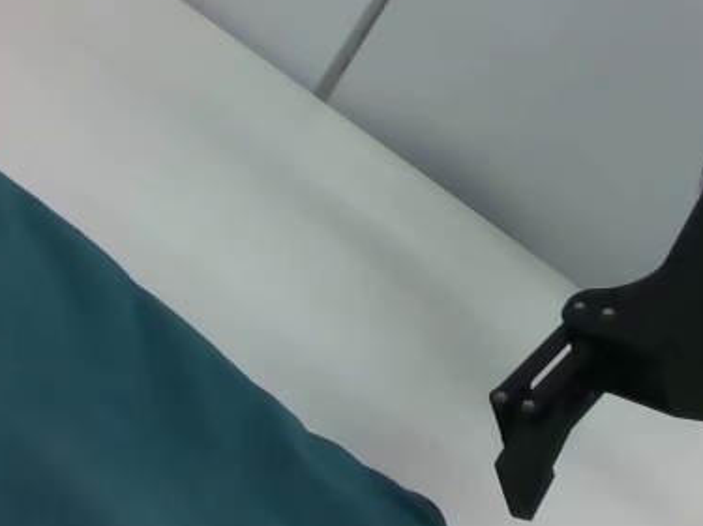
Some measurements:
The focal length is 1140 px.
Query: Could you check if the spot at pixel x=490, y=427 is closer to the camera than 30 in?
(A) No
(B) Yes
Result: (B) Yes
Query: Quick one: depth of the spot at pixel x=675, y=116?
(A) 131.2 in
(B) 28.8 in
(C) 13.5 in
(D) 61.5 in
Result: (B) 28.8 in
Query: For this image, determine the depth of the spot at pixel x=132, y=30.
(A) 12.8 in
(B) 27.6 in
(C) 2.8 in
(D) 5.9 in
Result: (B) 27.6 in
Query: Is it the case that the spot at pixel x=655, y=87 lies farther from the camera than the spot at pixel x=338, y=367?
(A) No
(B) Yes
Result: (B) Yes
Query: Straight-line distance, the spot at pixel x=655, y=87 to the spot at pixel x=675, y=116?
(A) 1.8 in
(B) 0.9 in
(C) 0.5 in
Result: (B) 0.9 in
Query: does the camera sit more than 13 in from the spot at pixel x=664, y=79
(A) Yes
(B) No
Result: (A) Yes
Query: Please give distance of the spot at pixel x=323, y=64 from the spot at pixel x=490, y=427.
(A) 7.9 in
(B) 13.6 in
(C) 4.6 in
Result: (B) 13.6 in
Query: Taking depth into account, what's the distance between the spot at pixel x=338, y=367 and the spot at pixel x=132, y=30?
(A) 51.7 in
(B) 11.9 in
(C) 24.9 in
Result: (B) 11.9 in
